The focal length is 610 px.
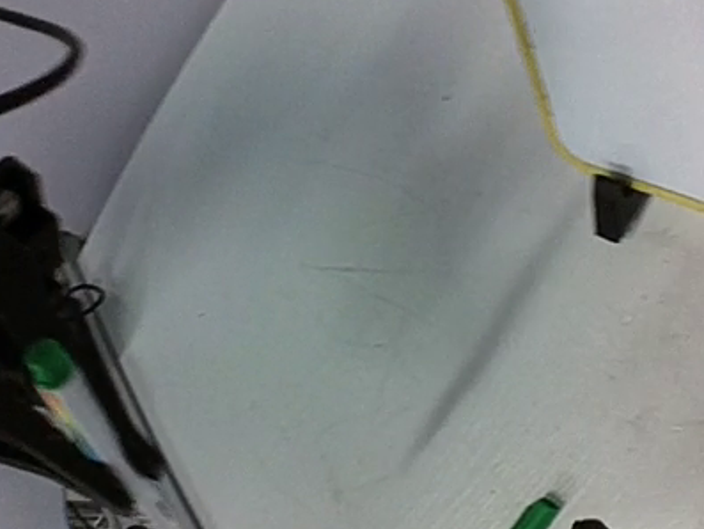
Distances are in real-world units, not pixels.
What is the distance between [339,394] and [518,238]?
136 mm

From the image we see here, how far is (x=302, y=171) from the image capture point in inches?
16.79

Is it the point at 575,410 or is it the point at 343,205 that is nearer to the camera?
the point at 575,410

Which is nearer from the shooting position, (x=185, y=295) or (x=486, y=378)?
(x=486, y=378)

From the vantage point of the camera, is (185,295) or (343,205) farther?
(185,295)

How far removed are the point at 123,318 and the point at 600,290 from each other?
432 mm

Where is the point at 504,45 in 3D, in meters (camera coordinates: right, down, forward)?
(0.090, -0.129, 0.338)

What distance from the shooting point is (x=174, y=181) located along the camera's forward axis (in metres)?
0.54

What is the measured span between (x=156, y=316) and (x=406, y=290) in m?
0.26

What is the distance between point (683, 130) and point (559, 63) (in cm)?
5.4

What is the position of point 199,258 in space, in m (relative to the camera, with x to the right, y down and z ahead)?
(-0.123, -0.005, 0.482)

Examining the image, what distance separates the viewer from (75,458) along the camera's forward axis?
148mm

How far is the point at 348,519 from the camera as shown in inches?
12.68

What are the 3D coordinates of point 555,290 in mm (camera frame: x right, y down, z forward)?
(97, 13, 280)

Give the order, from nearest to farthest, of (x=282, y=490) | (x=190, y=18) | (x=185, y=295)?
(x=282, y=490) → (x=185, y=295) → (x=190, y=18)

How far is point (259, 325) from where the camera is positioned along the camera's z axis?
411mm

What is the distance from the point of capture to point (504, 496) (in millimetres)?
269

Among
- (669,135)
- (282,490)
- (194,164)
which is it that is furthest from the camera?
(194,164)

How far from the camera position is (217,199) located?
19.20 inches

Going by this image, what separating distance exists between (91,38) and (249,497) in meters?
0.46

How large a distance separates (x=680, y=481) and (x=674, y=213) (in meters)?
0.12

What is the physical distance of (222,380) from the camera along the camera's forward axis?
1.390 feet

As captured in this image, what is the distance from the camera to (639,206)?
9.91 inches
